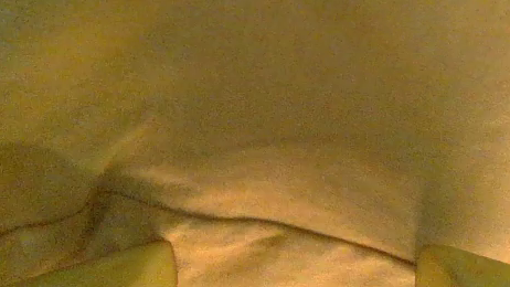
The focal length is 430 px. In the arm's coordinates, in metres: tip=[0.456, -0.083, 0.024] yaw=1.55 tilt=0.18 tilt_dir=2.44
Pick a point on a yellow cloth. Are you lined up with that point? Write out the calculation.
Yellow cloth: at (300, 210)
Going straight down, the gripper lands at: (293, 260)
Error right in the picture ≈ 0.002 m
Error up in the picture ≈ 0.012 m
Picture right, in the arm's axes = (cos(yaw), sin(yaw)) = (cos(1.55), sin(1.55)) = (0.021, 1.000)
Picture up, in the arm's axes = (-sin(yaw), cos(yaw)) = (-1.000, 0.021)
Move = error right × picture right + error up × picture up = 0.002 × (0.021, 1.000) + 0.012 × (-1.000, 0.021) = (-0.012, 0.002) m
Target = tip + move = (0.456, -0.083) + (-0.012, 0.002) = (0.444, -0.081) m
Distance to move = √((-0.012)² + 0.002²) = 0.012 m
Lined up (within 0.02 m)? 0.012 < 0.02, so yes
